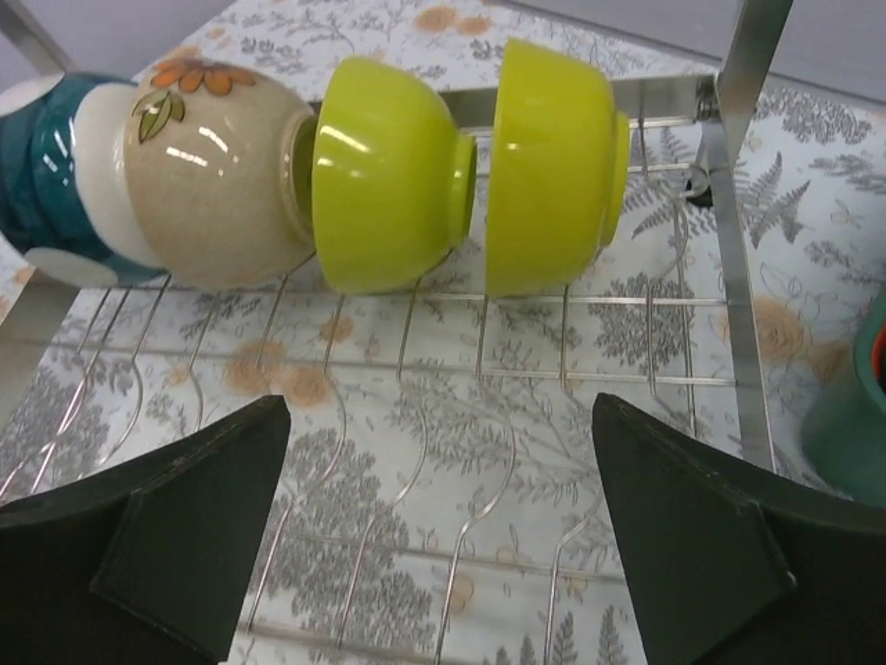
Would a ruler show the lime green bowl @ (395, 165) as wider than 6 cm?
yep
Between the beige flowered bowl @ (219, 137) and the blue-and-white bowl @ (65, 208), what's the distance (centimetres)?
8.7 cm
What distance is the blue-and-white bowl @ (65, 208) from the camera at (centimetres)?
25.2 cm
